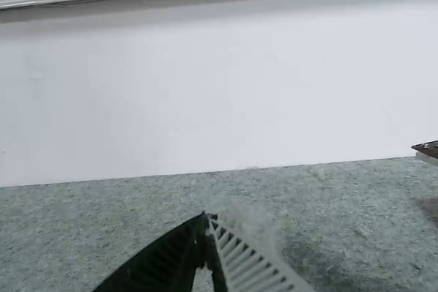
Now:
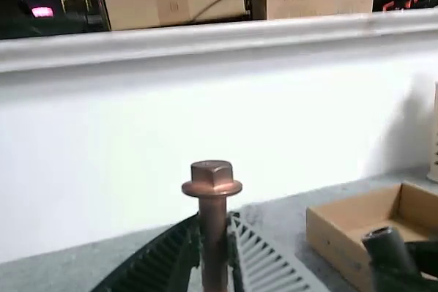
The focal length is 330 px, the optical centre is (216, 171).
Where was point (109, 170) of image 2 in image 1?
[232, 101]
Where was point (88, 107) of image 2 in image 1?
[220, 31]
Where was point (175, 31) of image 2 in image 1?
out of view
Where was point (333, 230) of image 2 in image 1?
out of view
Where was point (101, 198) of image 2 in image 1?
[221, 128]
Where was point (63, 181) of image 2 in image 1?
[188, 107]
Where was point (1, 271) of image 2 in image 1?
[130, 183]
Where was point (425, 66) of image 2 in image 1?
out of view
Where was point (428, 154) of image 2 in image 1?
out of view
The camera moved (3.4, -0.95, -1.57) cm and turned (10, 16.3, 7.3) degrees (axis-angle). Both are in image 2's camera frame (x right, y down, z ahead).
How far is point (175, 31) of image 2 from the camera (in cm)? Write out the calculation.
Same point in image 1: out of view, so can't triangulate
Depth ≈ 39.4 cm
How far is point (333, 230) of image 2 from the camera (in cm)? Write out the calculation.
Same point in image 1: out of view, so can't triangulate
Depth ≈ 34.4 cm
